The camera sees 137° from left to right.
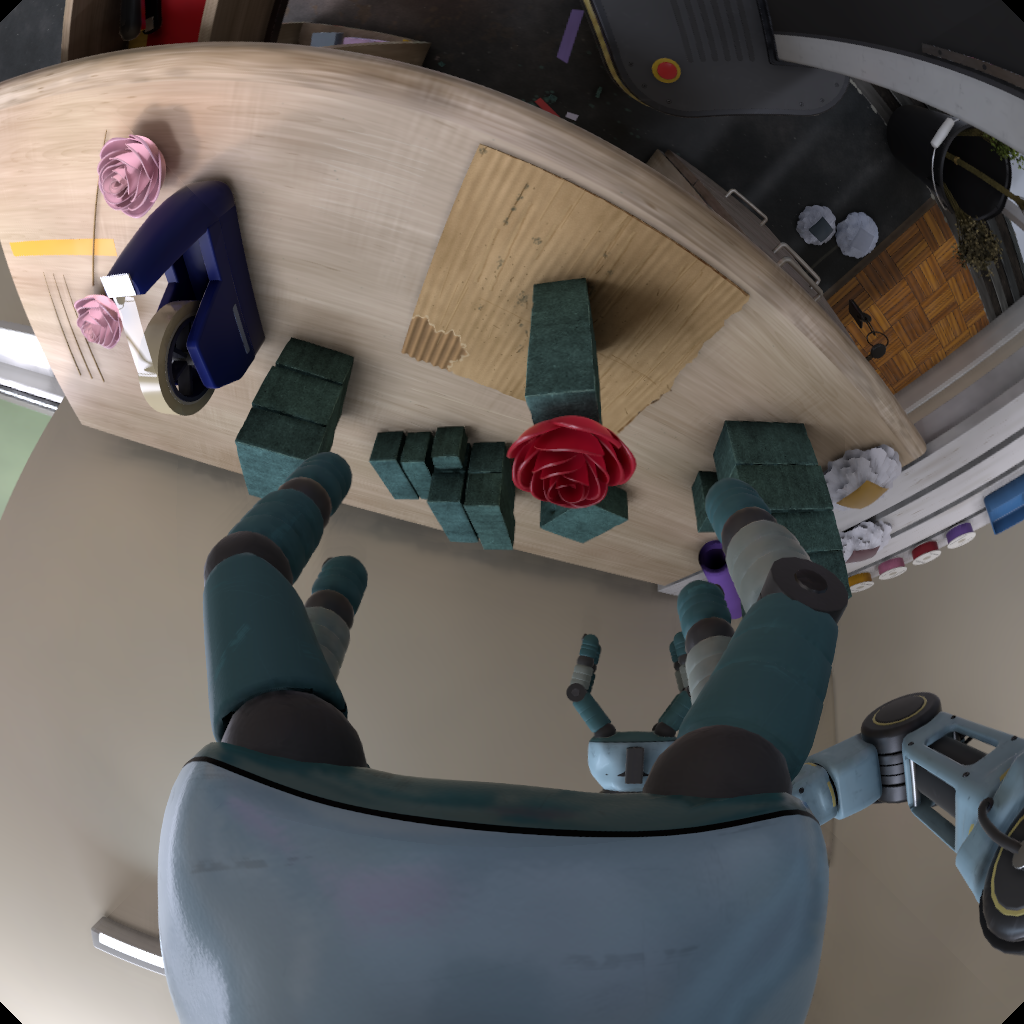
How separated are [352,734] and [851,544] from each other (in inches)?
33.85

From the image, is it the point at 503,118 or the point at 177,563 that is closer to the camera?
the point at 503,118

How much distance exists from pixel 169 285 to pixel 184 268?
20mm

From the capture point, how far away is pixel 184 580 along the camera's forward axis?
0.553 metres

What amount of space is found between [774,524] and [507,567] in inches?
29.60

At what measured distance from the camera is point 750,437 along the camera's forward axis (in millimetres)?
413

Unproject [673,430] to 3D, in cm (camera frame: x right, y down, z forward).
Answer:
(18.4, -9.3, 45.7)

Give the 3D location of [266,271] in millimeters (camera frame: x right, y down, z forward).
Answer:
(-220, -216, 297)

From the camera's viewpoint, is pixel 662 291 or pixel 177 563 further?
pixel 177 563

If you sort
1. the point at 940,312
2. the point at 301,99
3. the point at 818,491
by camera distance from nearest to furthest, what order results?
the point at 301,99 < the point at 818,491 < the point at 940,312

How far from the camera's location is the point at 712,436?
457 millimetres

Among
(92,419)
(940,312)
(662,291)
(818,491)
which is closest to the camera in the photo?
(662,291)

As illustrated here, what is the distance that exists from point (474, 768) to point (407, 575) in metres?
0.360

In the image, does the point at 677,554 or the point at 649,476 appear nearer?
the point at 649,476

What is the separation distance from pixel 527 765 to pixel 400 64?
908 mm

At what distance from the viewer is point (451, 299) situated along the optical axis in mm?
329

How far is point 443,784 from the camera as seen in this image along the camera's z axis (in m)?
0.037

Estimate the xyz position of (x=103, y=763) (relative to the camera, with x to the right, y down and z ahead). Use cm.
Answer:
(-64.0, 39.4, 36.1)

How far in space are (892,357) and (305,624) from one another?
1.767 metres

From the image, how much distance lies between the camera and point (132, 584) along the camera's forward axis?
504 mm

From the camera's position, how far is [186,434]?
518mm

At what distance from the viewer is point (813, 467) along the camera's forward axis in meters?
0.383

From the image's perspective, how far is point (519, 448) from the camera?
274mm
